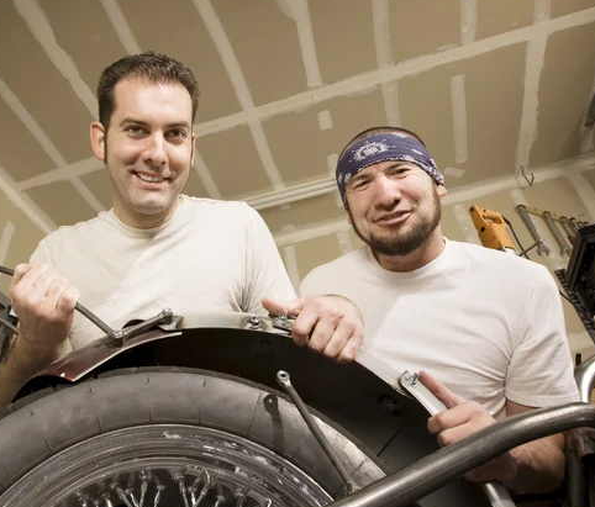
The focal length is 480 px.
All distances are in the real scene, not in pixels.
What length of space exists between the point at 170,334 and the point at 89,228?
0.61m

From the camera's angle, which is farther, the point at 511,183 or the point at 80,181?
the point at 511,183

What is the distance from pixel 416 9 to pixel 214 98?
992mm

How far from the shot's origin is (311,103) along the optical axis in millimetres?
2411

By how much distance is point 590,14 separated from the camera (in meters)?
2.29

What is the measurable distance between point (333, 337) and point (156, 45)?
1.94 metres

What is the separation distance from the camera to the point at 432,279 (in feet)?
3.40

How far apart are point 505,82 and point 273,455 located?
8.43ft

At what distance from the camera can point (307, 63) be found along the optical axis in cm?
224

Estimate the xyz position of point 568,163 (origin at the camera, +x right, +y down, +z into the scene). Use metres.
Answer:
(1.69, -0.56, 3.08)

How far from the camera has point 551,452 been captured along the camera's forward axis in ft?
2.11

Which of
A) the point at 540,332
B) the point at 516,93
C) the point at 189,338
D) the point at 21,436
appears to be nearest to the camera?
the point at 21,436

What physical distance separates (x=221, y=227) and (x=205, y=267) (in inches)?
4.8

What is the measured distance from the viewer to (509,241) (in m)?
2.15

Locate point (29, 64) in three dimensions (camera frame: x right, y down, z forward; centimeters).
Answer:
(-118, -83, 204)

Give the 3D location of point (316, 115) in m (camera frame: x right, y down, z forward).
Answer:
(0.10, -0.72, 2.48)

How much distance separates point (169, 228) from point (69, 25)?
4.84 feet

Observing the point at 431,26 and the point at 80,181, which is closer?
the point at 431,26

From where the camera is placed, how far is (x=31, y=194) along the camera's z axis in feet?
8.58

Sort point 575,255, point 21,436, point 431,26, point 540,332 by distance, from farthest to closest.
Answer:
point 431,26, point 575,255, point 540,332, point 21,436

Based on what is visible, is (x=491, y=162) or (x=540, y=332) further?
(x=491, y=162)

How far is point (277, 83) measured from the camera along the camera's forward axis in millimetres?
2298

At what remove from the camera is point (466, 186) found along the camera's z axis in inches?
122
